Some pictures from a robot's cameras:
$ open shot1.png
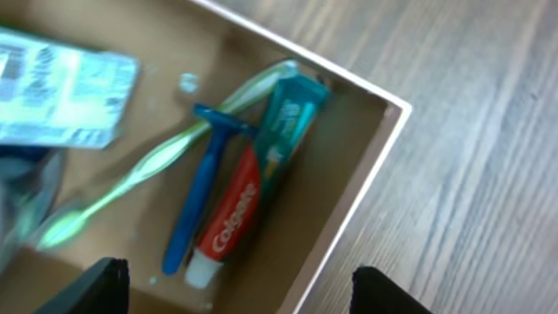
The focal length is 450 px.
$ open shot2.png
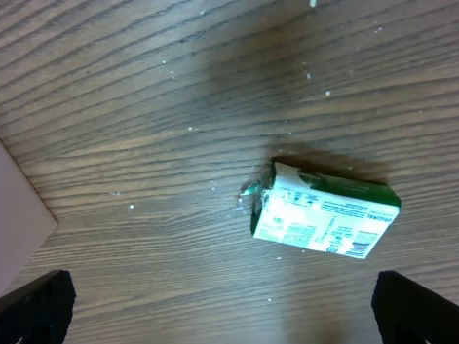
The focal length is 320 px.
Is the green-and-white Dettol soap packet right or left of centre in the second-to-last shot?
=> Left
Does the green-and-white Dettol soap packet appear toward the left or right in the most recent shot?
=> Right
